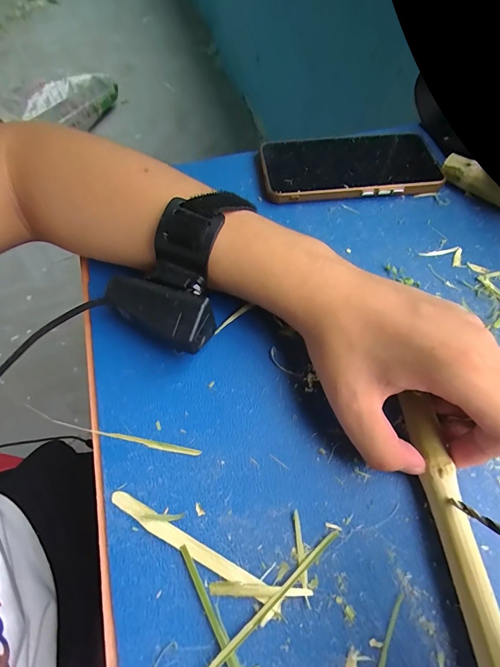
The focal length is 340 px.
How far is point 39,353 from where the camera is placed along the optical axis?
112.5 cm

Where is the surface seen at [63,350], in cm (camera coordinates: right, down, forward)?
(-63.1, 5.8, 115.6)

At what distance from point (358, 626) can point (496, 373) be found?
141 mm

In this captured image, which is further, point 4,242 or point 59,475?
point 59,475

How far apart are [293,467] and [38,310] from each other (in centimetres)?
124.3

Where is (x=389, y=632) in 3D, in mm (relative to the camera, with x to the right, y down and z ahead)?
(68, 145, 166)

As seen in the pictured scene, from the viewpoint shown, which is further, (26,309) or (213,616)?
(26,309)

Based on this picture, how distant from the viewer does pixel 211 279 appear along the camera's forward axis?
221mm

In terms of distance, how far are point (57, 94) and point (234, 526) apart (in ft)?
6.81

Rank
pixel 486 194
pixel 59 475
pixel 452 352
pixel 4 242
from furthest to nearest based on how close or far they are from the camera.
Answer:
pixel 59 475 → pixel 486 194 → pixel 4 242 → pixel 452 352

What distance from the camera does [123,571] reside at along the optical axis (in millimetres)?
176

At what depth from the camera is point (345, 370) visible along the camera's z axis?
18.9 centimetres

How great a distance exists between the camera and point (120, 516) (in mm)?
188

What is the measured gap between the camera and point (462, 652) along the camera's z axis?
165 millimetres

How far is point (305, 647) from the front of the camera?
0.16m

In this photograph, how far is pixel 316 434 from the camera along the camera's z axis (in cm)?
21.2

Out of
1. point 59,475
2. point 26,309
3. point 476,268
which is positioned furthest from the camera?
point 26,309

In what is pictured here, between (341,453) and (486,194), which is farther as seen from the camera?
(486,194)

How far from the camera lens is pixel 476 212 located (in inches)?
12.01

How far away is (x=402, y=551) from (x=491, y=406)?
92mm

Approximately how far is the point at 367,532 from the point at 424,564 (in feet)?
0.10

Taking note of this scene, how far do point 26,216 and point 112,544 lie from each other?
21.9cm

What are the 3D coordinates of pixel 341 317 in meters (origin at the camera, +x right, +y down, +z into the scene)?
(0.052, -0.009, 0.194)
